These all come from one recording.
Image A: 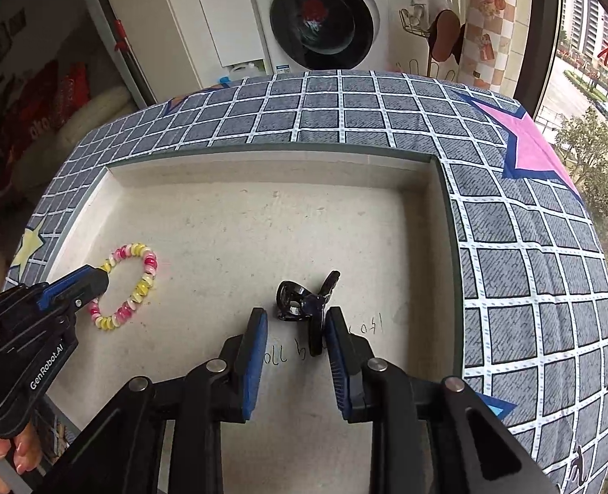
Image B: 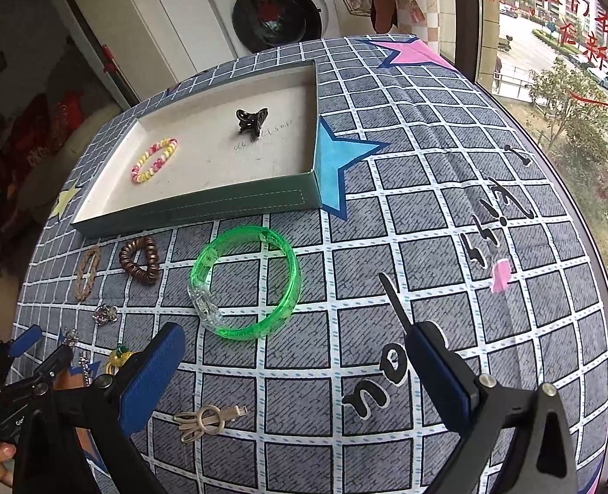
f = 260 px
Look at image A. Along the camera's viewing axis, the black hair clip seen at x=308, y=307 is 4.6in out.
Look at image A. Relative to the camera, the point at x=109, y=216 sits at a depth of 7.9in.
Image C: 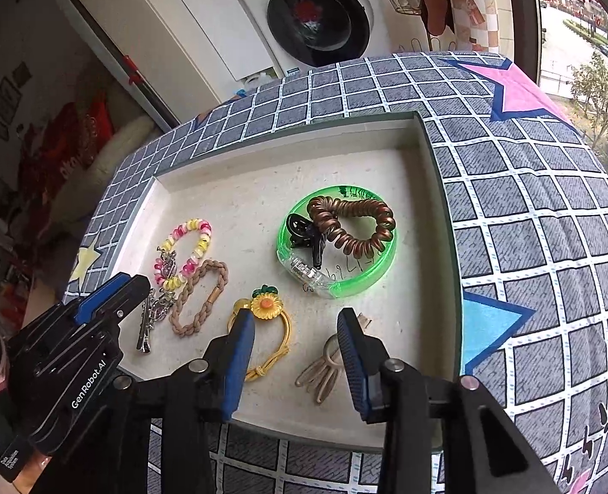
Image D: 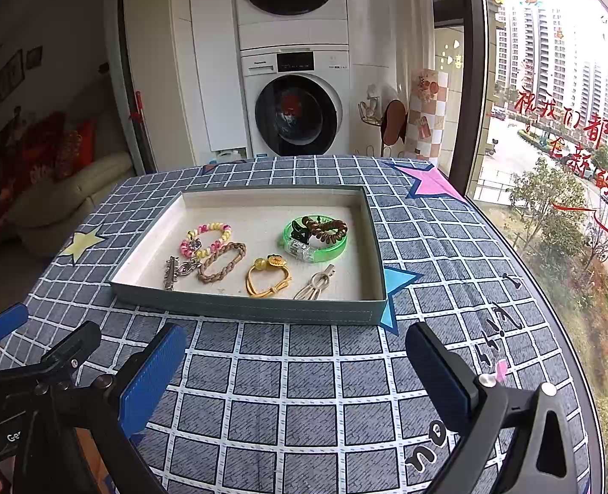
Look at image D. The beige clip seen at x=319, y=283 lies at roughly 10.2in from the camera.
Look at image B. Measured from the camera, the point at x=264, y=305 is 6.2in away.
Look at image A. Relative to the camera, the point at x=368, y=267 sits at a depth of 5.6in.
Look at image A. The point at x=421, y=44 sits 33.3in from the camera.
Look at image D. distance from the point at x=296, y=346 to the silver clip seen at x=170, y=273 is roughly 6.6in
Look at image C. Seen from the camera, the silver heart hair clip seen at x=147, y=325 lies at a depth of 7.5in.
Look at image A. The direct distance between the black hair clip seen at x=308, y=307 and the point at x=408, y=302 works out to 2.1in.
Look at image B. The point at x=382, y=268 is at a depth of 6.0in.
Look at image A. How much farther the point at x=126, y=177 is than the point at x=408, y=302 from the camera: 3.0in.
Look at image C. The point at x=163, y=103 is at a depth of 36.2in.
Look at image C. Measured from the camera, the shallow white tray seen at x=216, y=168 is 9.7in away.
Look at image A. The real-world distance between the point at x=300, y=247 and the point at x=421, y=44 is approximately 50.7in.
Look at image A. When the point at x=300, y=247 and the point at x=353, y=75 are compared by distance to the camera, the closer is the point at x=300, y=247.
